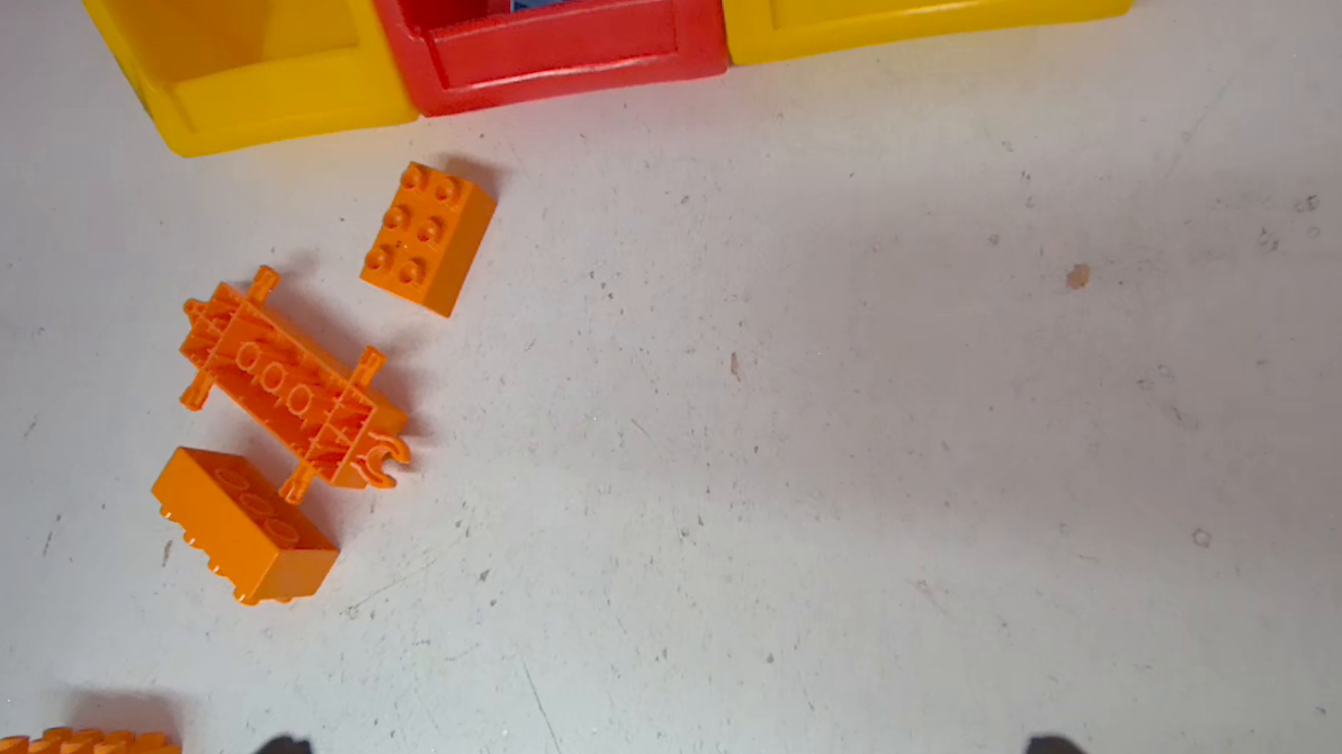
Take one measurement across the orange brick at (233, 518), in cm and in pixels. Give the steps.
Physical size ≈ 6.9 cm
Opposite edges: (173, 458), (309, 595)
Size in the image = √((309 - 173)² + (595 - 458)²) = 193 px
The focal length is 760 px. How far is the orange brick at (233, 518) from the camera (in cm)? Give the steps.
Distance = focal length · physical size / size in the image = 760 · 6.9 / 193 = 27.2 cm
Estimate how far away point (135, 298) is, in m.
0.350
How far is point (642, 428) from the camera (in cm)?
26.5
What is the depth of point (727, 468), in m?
0.253
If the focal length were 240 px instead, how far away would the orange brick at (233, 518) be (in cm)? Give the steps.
Distance = focal length · physical size / size in the image = 240 · 6.9 / 193 = 8.6 cm
